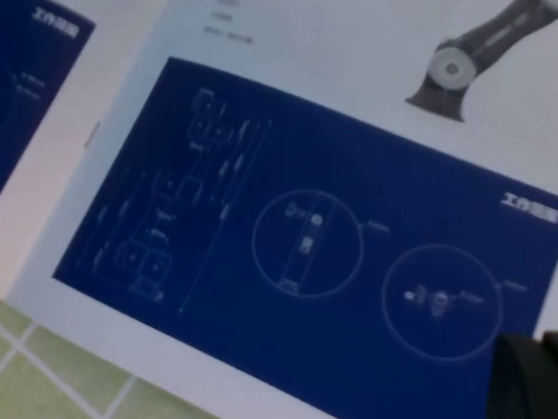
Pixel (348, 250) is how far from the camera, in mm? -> 246 mm from the camera.
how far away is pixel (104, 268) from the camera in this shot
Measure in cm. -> It's 26.2 cm away.
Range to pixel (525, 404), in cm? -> Its depth is about 9.1 cm.
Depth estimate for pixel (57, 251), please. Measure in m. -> Looks like 0.267 m.
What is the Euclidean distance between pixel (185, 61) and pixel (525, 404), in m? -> Around 0.229 m, point to point.
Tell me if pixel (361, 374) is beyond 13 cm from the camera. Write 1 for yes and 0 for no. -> 1
